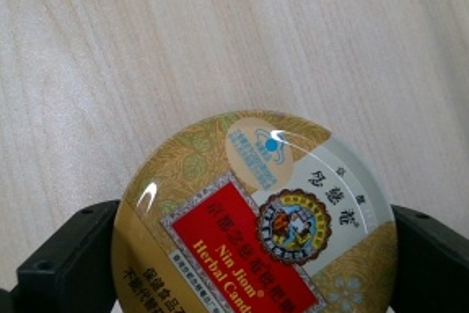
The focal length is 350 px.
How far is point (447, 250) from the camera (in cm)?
6.8
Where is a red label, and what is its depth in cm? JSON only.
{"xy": [267, 294], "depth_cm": 7.3}
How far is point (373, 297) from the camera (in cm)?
7.3
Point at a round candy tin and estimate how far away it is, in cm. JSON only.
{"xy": [254, 233], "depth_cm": 7.3}
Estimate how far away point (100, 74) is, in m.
0.111
